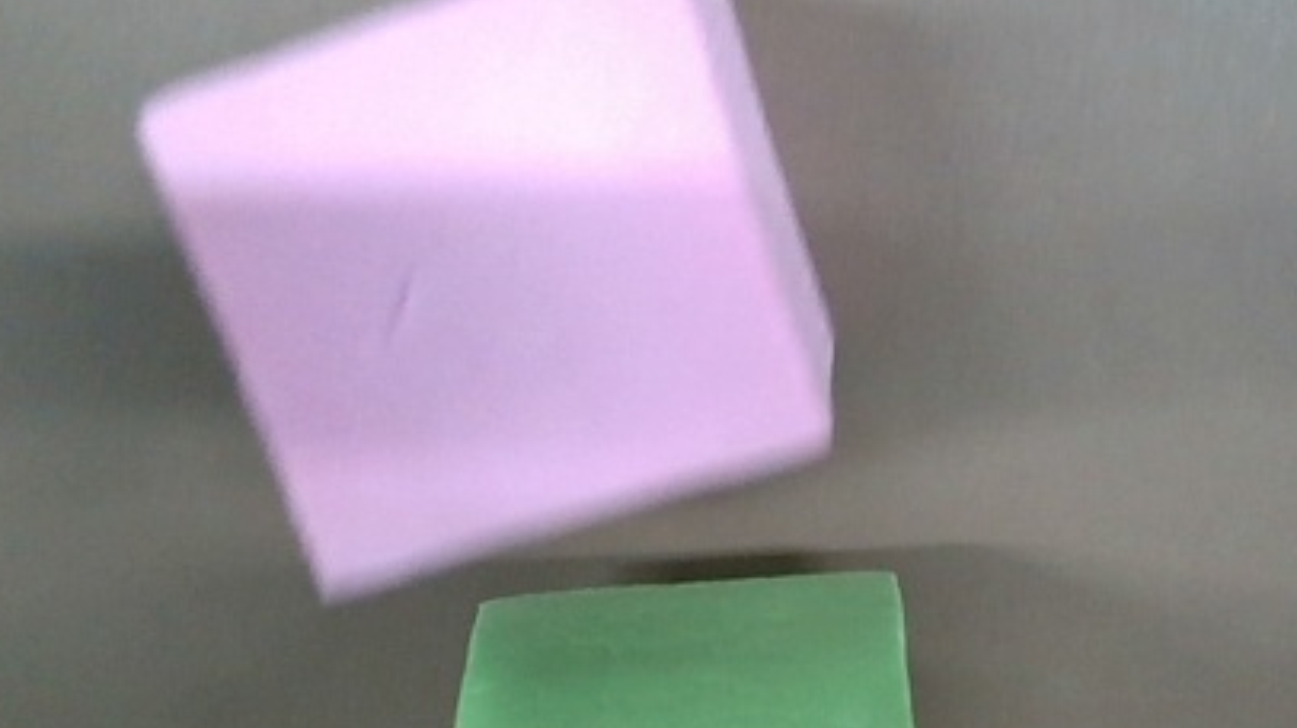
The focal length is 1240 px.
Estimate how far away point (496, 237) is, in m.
0.127
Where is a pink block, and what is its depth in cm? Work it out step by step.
Location: (483, 215)
Edges: (411, 5), (600, 517)
Apparent size = √((600 − 411)² + (517 − 5)²) = 546 px
Physical size ≈ 5.6 cm
Distance = focal length × physical size ÷ apparent size = 1240 × 5.6 ÷ 546 = 12.7 cm
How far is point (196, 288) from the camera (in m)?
0.198
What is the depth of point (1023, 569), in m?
0.200
